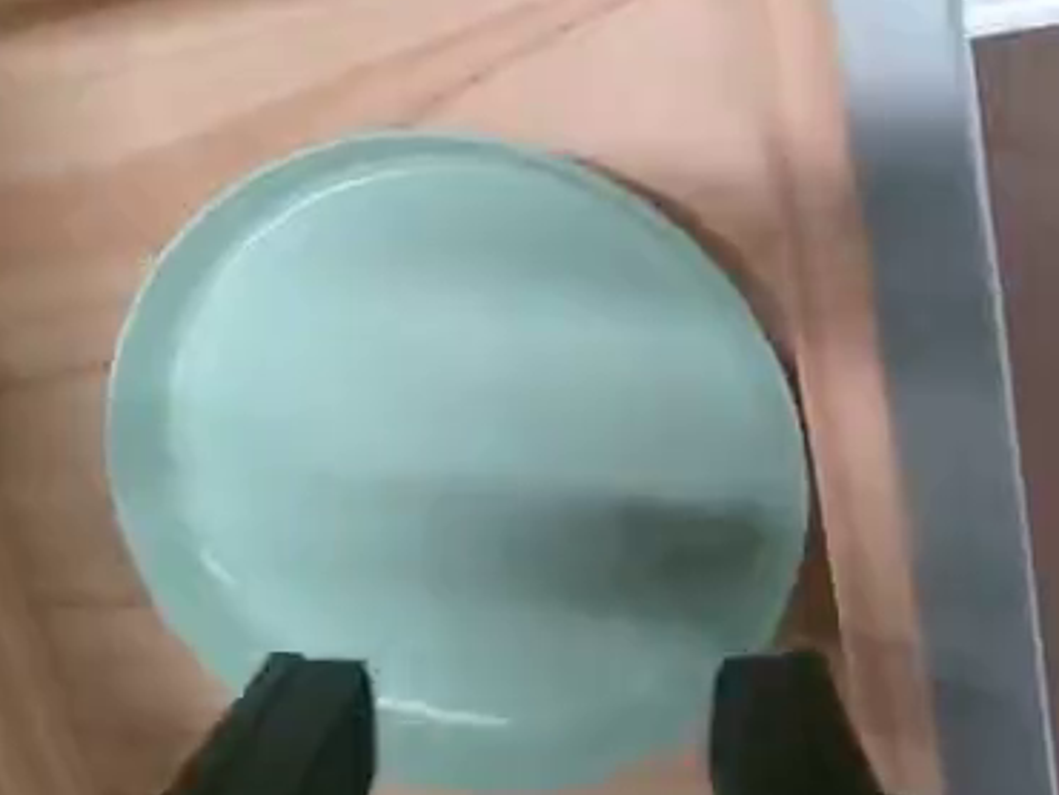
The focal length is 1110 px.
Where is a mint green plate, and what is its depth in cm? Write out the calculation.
Location: (453, 424)
Edge pixels: (153, 275), (769, 639)
Size in the image = sqrt((769 - 153)^2 + (639 - 275)^2) = 716 px
True size ≈ 19.4 cm
Distance = focal length * true size / size in the image = 1110 * 19.4 / 716 = 30.1 cm
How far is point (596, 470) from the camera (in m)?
0.30
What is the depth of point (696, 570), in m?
0.30
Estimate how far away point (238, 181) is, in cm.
29.0
